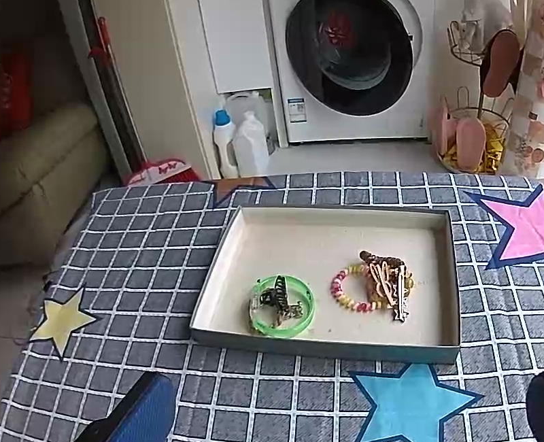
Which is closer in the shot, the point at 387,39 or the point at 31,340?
the point at 31,340

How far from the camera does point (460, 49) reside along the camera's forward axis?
125.7 cm

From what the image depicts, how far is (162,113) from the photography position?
1354 mm

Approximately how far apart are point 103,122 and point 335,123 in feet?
2.95

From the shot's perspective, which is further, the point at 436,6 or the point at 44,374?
the point at 436,6

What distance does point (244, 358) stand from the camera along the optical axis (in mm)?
441

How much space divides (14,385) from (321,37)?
133.4cm

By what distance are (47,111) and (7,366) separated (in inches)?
35.79

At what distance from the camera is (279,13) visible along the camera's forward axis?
54.06 inches

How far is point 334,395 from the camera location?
1.276 ft

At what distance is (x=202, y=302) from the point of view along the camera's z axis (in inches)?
18.61

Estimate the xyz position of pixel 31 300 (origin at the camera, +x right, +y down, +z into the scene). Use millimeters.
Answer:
(-919, 268, 1370)

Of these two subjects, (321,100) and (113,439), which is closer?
(113,439)

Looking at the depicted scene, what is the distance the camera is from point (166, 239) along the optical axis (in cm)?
61.6

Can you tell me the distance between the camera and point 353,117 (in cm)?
160.5

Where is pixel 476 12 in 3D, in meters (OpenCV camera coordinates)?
(0.629, -0.704, 1.129)

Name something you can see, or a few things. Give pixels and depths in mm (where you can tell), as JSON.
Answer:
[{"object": "washer", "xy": [354, 45], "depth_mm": 1301}, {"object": "green bangle", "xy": [283, 307]}, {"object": "pink-yellow bead bracelet", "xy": [354, 287]}, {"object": "shallow grey tray", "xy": [322, 342], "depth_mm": 400}]

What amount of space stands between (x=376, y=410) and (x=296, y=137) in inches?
57.21
